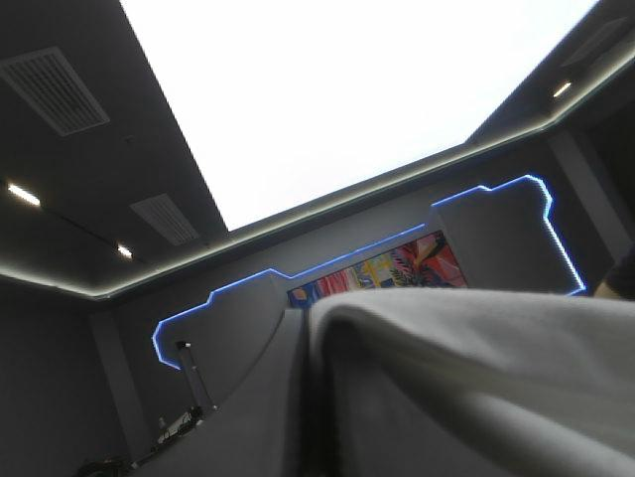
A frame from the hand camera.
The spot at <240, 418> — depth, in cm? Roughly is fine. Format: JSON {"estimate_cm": 7}
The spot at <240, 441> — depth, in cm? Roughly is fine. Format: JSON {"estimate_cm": 7}
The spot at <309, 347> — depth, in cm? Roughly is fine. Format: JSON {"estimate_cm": 10}
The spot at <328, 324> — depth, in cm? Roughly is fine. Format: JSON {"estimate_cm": 10}
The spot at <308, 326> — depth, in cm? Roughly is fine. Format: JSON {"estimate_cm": 11}
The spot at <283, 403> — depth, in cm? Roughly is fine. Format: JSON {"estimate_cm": 8}
